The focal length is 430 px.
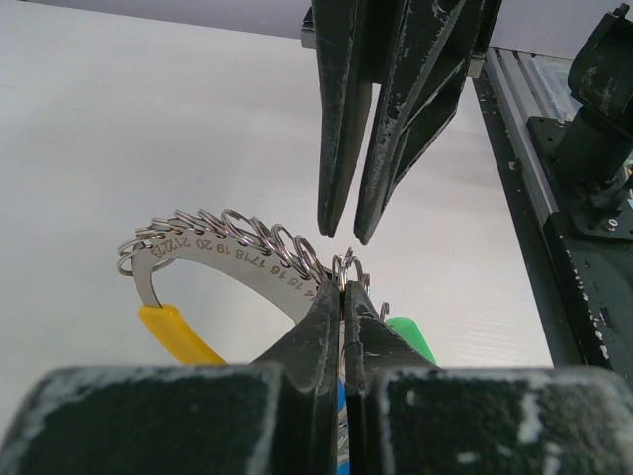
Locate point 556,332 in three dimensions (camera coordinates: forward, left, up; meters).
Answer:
(0.316, -0.187, -0.073)

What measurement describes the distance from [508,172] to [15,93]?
536 millimetres

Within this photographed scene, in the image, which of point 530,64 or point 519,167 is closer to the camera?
point 519,167

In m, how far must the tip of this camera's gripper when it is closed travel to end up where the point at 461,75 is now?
0.098

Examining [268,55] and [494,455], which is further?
[268,55]

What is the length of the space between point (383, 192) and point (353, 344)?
0.067 metres

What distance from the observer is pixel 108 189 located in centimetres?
38.1

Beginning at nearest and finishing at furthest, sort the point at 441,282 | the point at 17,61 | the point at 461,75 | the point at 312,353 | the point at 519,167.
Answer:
the point at 312,353, the point at 461,75, the point at 441,282, the point at 519,167, the point at 17,61

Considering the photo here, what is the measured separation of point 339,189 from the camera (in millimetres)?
146

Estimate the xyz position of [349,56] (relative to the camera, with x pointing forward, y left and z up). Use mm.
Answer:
(131, -10, 56)

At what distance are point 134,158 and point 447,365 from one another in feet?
1.084

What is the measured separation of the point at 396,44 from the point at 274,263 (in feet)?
0.278

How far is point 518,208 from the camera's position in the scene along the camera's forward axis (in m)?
0.414

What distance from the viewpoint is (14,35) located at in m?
0.568

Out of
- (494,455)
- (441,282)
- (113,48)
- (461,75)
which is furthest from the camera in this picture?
(113,48)

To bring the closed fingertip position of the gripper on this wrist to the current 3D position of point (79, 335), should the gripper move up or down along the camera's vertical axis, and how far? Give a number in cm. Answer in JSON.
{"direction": "down", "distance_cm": 4.5}

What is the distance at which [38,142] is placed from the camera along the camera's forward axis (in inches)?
16.55

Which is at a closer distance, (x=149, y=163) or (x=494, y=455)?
(x=494, y=455)

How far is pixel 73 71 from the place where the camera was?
20.34 inches

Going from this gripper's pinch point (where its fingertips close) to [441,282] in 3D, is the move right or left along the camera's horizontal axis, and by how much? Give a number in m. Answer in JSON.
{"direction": "right", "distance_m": 0.089}

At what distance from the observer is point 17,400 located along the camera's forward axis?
25.4 centimetres

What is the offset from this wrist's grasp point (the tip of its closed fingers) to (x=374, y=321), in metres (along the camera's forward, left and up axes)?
(-0.046, -0.005, -0.002)

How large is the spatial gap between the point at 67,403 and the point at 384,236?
0.337m

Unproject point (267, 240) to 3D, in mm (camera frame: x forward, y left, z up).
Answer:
(160, 18, -1)

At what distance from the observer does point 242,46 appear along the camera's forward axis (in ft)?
1.956

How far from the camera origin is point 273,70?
21.78 inches

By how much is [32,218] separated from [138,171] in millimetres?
90
